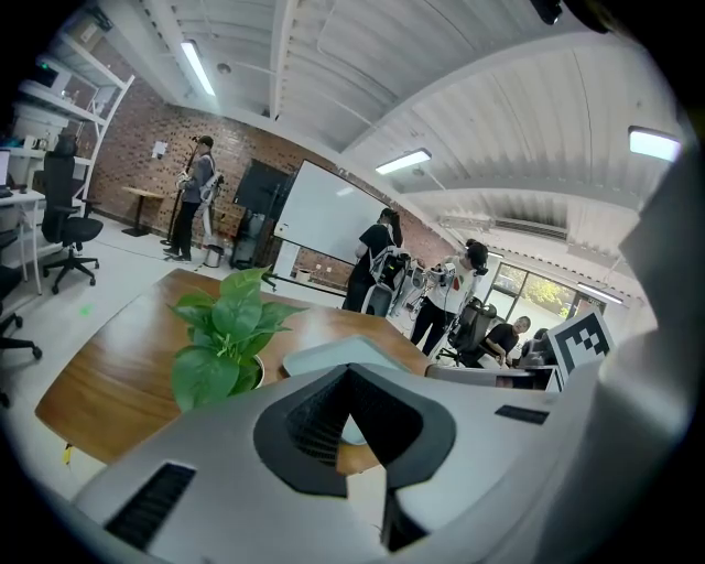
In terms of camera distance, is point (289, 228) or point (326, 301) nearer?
point (289, 228)

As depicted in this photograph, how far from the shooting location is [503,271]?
406.1 cm

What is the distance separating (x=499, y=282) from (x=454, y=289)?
4599 millimetres

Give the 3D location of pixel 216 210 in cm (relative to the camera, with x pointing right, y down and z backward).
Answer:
(-210.1, -108.0, -209.2)

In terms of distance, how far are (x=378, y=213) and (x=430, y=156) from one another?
1.039m

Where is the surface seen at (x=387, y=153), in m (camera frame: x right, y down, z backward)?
(0.685, -2.348, -2.632)

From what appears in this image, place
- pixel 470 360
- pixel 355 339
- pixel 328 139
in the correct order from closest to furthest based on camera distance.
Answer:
pixel 355 339 < pixel 470 360 < pixel 328 139

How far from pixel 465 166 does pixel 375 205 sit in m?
1.785

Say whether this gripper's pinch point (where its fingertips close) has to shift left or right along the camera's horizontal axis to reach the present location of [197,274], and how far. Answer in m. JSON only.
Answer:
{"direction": "left", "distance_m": 0.557}

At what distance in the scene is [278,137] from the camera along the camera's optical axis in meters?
2.364

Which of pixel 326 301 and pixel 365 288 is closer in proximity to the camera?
pixel 365 288

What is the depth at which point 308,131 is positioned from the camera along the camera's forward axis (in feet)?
8.335

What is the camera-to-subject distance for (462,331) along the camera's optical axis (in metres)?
2.228

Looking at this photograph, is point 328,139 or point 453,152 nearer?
point 453,152

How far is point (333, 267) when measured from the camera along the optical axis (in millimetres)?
3698

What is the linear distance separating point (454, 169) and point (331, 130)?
231.3cm

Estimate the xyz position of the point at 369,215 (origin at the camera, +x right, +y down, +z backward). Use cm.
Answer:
(24.1, -81.0, -201.0)

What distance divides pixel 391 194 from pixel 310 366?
422.7cm

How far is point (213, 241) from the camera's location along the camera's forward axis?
218.8 cm

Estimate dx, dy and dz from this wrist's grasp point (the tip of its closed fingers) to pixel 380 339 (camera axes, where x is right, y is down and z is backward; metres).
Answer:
(0.118, 0.198, -0.555)

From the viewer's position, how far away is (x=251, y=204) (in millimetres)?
2007

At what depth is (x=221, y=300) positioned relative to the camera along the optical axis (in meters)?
0.160

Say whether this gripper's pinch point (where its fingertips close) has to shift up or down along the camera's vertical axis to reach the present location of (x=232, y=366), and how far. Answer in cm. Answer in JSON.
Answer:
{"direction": "down", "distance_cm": 2.6}

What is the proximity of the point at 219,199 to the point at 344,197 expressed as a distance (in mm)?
2311

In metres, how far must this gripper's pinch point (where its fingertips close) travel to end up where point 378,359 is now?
0.467

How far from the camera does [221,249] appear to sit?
7.197ft

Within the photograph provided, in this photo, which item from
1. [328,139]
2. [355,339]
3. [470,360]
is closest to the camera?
[355,339]
